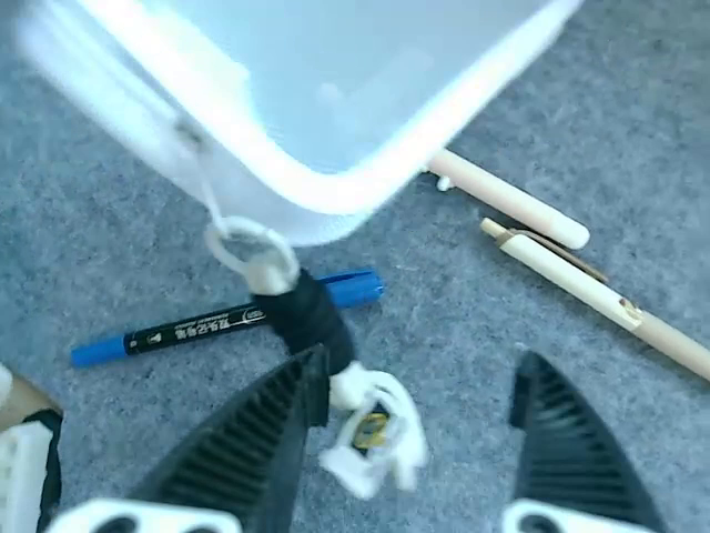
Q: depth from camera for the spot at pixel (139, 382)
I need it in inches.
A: ~8.6 in
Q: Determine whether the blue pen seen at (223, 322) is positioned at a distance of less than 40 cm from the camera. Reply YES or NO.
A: YES
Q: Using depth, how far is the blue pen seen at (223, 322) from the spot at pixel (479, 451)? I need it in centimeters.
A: ~12.0 cm
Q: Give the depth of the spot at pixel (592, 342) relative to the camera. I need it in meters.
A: ~0.212 m
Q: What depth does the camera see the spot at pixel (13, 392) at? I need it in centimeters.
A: ~22.0 cm
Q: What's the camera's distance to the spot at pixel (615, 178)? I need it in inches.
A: ~8.8 in
